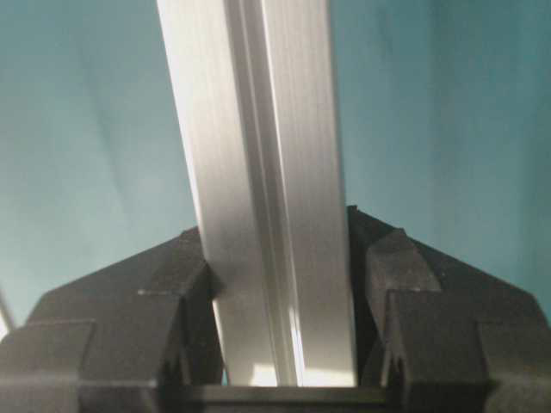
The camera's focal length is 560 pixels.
how much deeper in the frame is the surface at (x=443, y=204) than the surface at (x=197, y=34)
Round it. Answer in a sentence. It's 12 inches farther away.
Let me know the depth of the rail at (x=259, y=155). Round it. Tell me briefly. Maybe 4 inches.
I'm trying to figure out if the surface at (x=253, y=255) or the surface at (x=541, y=103) is closer to the camera. Which? Answer in a sentence. The surface at (x=253, y=255) is in front.
Distance of the surface at (x=466, y=149) from camera < 20 inches? (yes/no) yes
